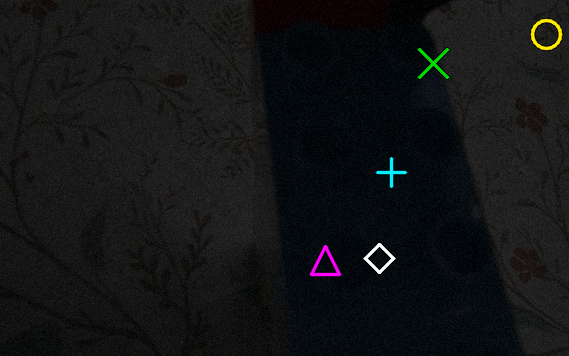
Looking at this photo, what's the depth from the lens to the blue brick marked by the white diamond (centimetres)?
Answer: about 5.8 centimetres
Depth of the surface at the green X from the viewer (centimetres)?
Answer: about 7.3 centimetres
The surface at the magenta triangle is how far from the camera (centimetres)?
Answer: about 6.0 centimetres
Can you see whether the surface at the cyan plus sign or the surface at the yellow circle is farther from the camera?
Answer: the surface at the yellow circle
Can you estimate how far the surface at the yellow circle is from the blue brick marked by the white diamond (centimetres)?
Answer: about 23.6 centimetres
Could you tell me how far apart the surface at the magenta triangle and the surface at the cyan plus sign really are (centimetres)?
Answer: about 1.7 centimetres
